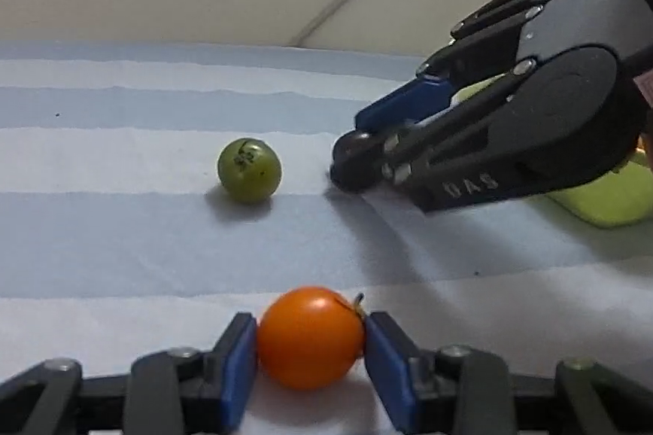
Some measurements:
For my lab report, what is the width of the green tomato at 248,168? Use centimetres. Number only. -> 2.6
Find the real distance, not the image one, between the light green tray at 617,197 and the orange tomato at 309,338. Use centimetres. Number only. -> 20.5
What's the distance to the orange tomato at 309,338 from the camera position? Use centimetres. Number only. -> 13.9
Of the green tomato at 248,168 and the light green tray, which has the smaller depth? -> green tomato
